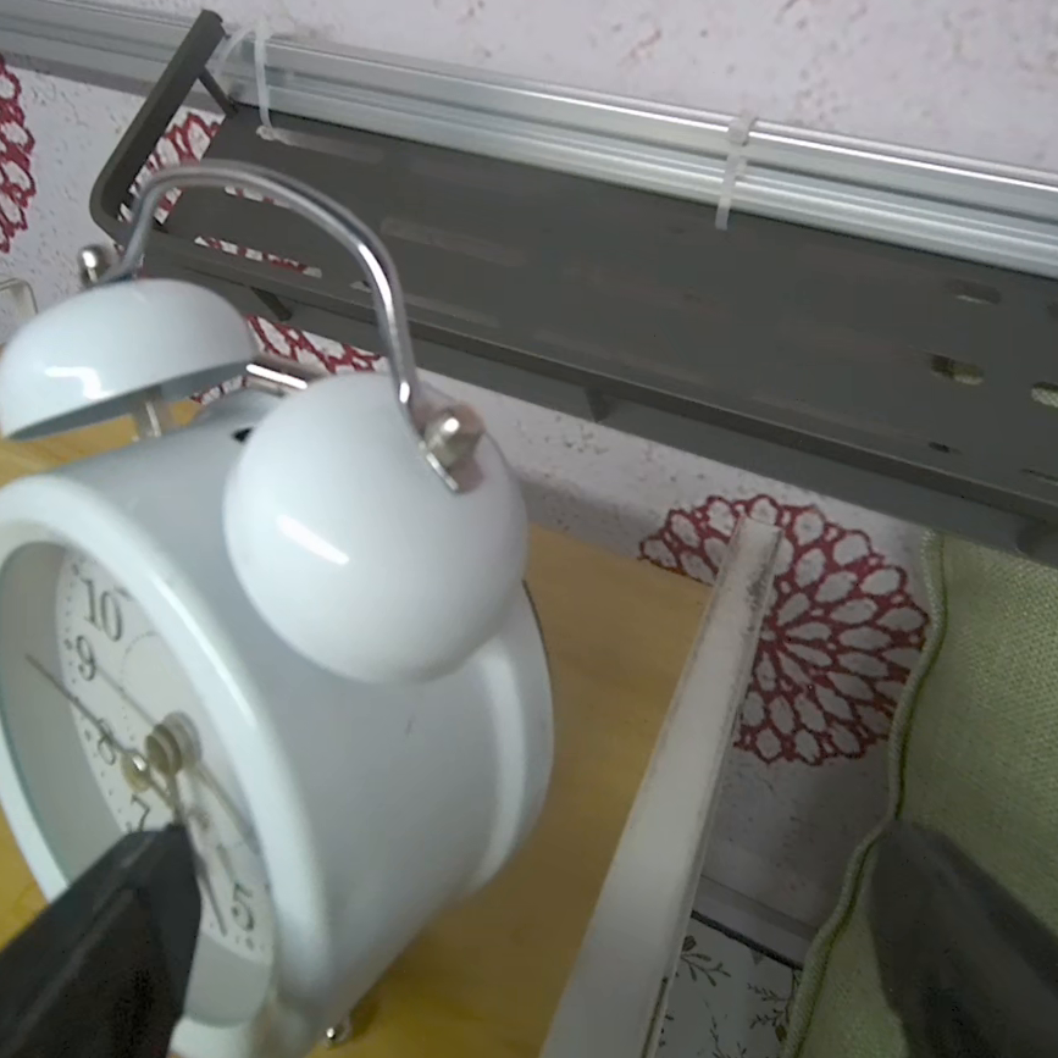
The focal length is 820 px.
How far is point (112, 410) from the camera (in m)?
0.110
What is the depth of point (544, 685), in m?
0.115
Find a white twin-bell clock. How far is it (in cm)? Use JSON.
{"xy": [259, 712], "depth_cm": 8.7}
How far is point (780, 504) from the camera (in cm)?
44.1
